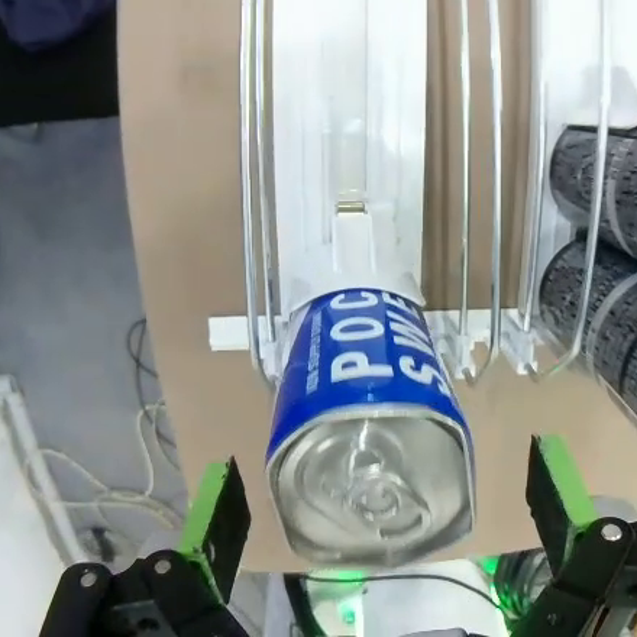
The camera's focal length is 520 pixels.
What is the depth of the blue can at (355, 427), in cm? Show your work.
Actual size ≈ 4.4 cm
Edges: (271, 431), (465, 423)
Size in pixels = √((465 − 271)² + (431 − 423)²) = 194 px
Depth = focal length × actual size ÷ size in pixels = 520 × 4.4 ÷ 194 = 11.8 cm
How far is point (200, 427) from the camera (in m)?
0.270
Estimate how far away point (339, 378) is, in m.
0.121
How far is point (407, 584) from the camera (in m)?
0.462
